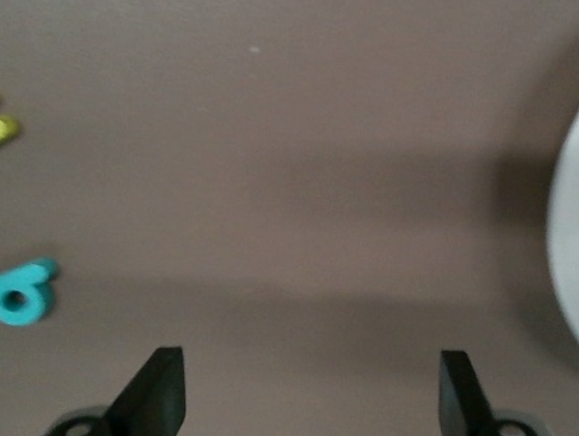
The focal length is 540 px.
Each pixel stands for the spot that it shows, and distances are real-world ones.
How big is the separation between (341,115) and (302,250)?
0.209 ft

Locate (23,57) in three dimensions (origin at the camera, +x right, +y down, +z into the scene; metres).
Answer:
(-0.110, -0.067, 0.232)

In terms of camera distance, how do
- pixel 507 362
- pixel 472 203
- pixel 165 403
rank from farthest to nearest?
pixel 507 362 → pixel 472 203 → pixel 165 403

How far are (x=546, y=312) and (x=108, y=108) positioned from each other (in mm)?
216

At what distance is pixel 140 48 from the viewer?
22.6 centimetres

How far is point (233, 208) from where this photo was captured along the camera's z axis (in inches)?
9.59

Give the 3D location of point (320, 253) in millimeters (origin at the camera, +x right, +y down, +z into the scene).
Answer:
(14, 16, 246)

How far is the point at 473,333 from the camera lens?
250 millimetres

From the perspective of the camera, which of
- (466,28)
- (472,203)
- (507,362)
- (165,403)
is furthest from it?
(507,362)

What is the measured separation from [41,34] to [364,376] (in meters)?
0.208

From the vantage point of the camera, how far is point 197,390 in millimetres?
274

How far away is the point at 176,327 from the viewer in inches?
10.42

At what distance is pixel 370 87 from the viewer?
0.724 ft

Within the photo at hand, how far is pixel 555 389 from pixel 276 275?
14.5 centimetres

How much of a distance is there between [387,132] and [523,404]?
15.0 cm

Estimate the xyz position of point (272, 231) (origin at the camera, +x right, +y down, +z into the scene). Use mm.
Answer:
(-7, 6, 245)

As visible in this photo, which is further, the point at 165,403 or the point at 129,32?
the point at 129,32

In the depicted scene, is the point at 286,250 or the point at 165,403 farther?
the point at 286,250

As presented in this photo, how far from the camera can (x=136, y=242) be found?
0.253 metres

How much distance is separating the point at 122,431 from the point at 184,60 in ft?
0.493

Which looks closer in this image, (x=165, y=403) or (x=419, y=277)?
(x=165, y=403)

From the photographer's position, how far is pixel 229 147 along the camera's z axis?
0.235 meters

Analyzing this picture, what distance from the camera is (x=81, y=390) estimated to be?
0.919 feet
